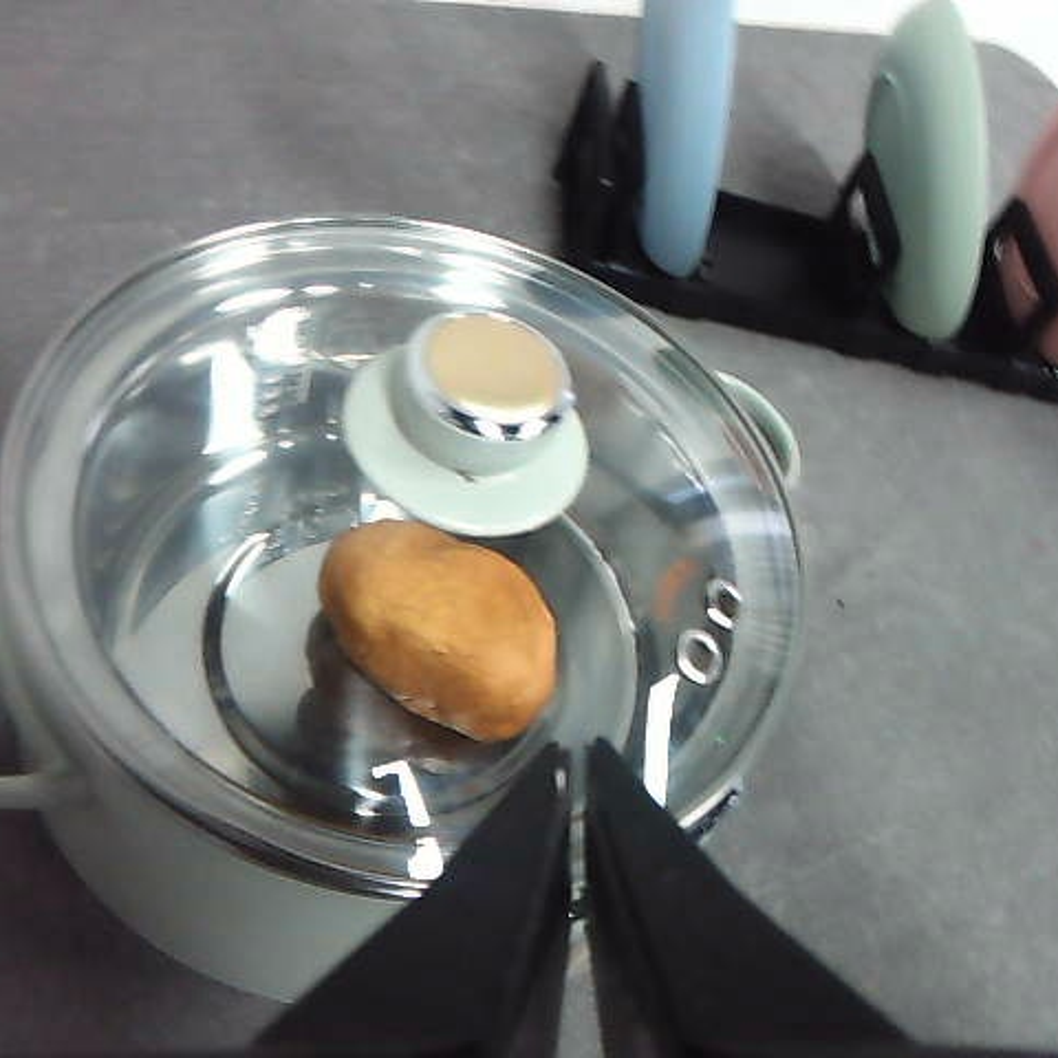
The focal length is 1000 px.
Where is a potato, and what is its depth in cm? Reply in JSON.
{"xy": [452, 629], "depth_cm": 32.9}
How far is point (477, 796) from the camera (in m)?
0.37
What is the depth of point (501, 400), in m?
0.26
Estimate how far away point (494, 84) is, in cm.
71.7
